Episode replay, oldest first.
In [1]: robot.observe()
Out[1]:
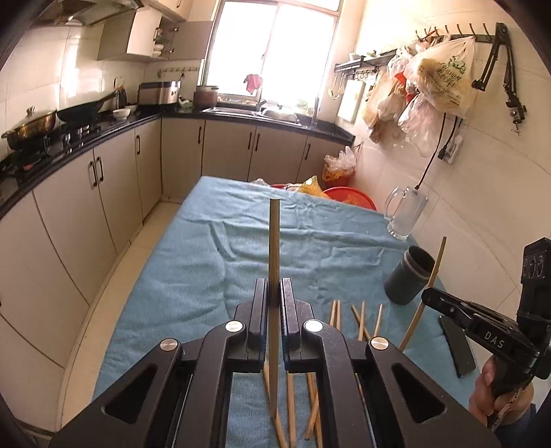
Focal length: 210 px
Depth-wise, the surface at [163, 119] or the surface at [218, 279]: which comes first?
The surface at [218, 279].
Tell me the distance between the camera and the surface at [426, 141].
2.0 feet.
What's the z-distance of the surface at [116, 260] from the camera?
3.4 feet.
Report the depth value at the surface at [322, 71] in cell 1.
5.1 feet.
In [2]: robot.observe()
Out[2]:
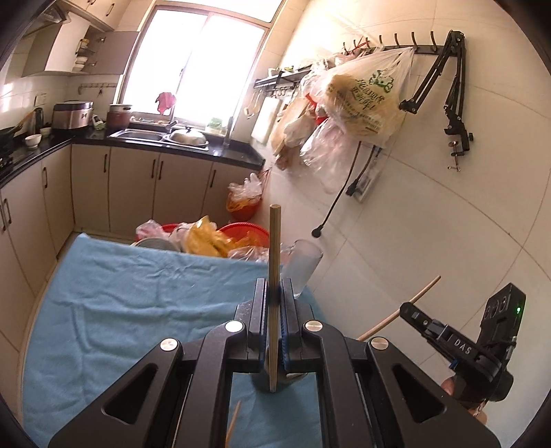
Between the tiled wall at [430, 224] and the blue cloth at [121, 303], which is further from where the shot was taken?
The tiled wall.
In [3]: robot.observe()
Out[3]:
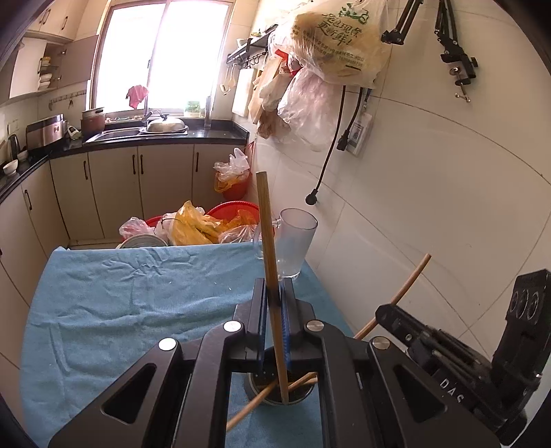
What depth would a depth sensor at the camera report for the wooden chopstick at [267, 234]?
0.3 feet.
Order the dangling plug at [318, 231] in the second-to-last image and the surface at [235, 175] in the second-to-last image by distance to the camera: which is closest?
The dangling plug at [318, 231] in the second-to-last image.
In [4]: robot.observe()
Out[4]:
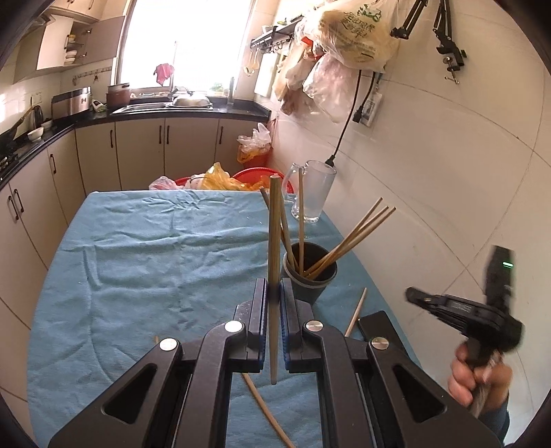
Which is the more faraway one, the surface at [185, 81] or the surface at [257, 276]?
The surface at [185, 81].
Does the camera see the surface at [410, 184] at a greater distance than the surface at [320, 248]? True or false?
True.
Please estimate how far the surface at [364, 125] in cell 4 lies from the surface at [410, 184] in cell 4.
0.8 feet.
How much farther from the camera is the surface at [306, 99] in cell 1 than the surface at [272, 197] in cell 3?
2.3 feet.
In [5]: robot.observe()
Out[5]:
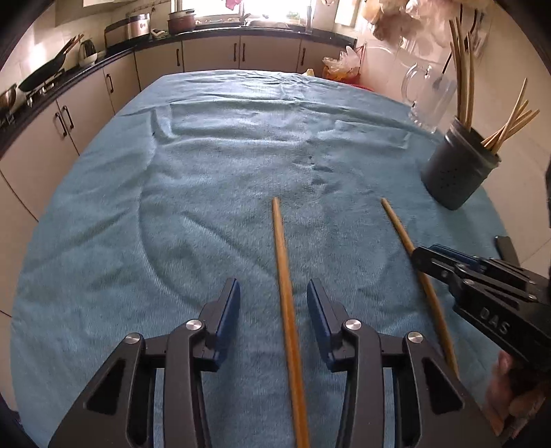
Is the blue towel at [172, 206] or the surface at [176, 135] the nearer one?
The blue towel at [172, 206].
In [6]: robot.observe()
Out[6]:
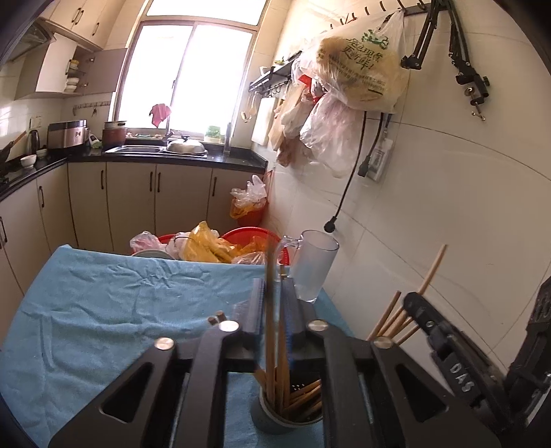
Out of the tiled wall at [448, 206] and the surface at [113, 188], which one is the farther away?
The surface at [113, 188].
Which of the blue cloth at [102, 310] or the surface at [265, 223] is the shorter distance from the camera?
The blue cloth at [102, 310].
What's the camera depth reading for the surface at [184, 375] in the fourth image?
0.2 feet.
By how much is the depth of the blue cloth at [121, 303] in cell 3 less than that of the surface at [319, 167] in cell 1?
4.0 feet.
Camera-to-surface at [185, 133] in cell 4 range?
4.0 feet.
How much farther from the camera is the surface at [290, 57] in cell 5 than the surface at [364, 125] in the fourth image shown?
1.4 feet.
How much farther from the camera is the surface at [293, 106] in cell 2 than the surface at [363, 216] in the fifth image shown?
2.6 feet.
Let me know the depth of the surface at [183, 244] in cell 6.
2.5 feet.
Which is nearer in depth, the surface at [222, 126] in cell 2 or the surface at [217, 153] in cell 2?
The surface at [217, 153] in cell 2.
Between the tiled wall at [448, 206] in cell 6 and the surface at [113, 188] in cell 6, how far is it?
5.3 feet.
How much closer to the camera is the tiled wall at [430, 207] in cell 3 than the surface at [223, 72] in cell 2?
3.7 feet.
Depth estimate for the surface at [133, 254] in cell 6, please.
2.3 feet.
